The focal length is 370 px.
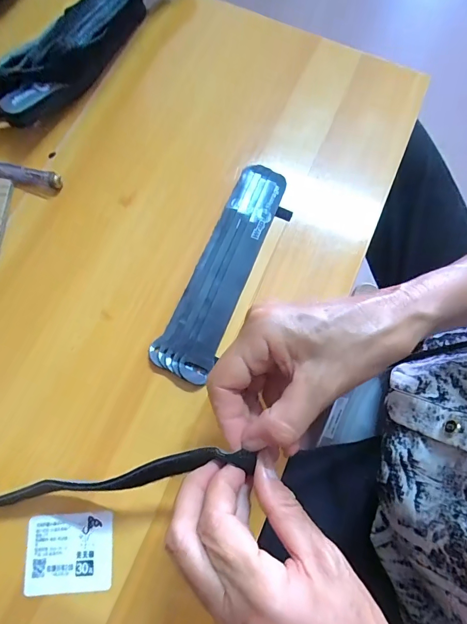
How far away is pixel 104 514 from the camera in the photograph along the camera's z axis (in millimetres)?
274

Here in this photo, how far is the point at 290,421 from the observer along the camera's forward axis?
0.191m

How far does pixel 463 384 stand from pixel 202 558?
0.210 metres

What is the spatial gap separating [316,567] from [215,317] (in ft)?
0.621

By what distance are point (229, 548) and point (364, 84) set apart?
40.7 centimetres

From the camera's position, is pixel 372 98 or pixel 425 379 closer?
pixel 425 379

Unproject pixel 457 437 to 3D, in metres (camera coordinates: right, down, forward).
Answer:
(0.149, 0.083, 0.247)

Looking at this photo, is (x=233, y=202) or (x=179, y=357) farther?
(x=233, y=202)

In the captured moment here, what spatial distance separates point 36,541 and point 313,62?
485 mm

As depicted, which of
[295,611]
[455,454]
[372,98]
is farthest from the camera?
[372,98]

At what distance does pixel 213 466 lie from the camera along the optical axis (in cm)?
21.0

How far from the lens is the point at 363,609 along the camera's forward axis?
167 mm

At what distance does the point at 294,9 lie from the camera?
1.662 ft

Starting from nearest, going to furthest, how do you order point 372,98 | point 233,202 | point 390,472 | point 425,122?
1. point 390,472
2. point 233,202
3. point 372,98
4. point 425,122

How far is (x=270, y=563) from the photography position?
0.160m

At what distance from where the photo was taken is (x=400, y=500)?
268 millimetres

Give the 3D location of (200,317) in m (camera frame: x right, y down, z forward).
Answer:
(-0.028, 0.005, 0.310)

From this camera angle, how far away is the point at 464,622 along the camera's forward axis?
214 mm

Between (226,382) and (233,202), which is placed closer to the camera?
(226,382)

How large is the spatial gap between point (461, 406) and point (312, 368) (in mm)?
138

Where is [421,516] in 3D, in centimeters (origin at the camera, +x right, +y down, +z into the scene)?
(12.6, 13.6, 24.8)

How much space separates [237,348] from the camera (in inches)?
8.06

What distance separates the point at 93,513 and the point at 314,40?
0.477 metres
